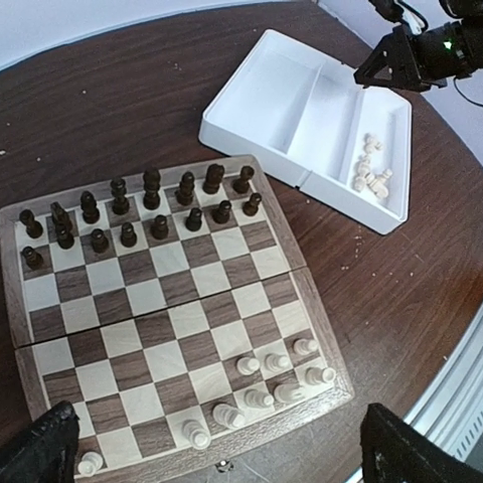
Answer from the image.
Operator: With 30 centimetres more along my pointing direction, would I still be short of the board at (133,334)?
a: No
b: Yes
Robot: a: No
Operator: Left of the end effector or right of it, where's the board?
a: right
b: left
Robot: b: left
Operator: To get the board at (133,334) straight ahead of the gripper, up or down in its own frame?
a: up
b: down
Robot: b: down
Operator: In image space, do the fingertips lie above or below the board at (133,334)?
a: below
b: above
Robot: a: below
